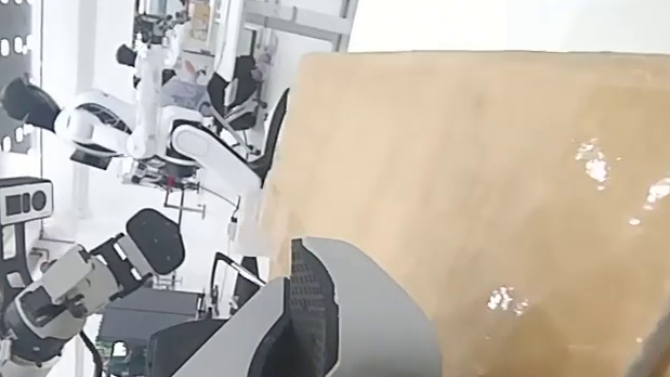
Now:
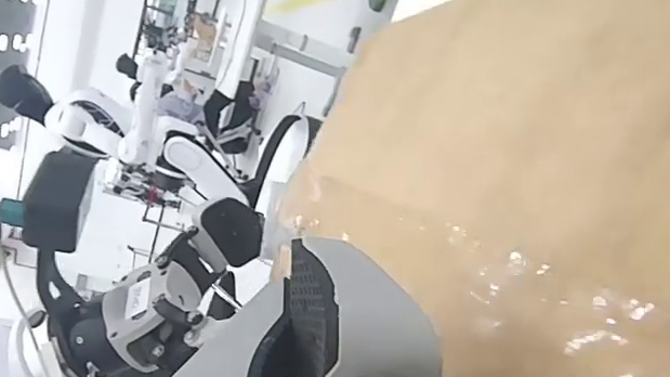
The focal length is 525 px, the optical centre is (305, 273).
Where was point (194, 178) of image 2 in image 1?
[204, 163]
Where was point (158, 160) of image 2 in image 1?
[168, 151]
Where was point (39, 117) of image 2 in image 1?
[49, 125]
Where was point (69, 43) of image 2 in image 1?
[69, 40]
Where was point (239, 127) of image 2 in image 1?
[246, 102]
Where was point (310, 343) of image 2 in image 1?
on the gripper
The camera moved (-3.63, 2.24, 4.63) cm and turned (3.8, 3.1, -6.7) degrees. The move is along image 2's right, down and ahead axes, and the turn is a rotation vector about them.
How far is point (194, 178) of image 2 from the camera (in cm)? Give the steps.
In image 1: (204, 163)
Lens distortion: small
Corrected for the turn = (204, 163) rotated by (-3.8, -3.1, 6.7) degrees = (187, 185)
Parallax in x = 187 - 194 = -7 px, too small to triangulate
Estimated depth ≈ 209.7 cm
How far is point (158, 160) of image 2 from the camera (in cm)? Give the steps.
In image 1: (168, 151)
Lens distortion: small
Corrected for the turn = (168, 151) rotated by (-3.8, -3.1, 6.7) degrees = (153, 169)
Parallax in y = 169 - 160 = 9 px, too small to triangulate
Estimated depth ≈ 207.4 cm
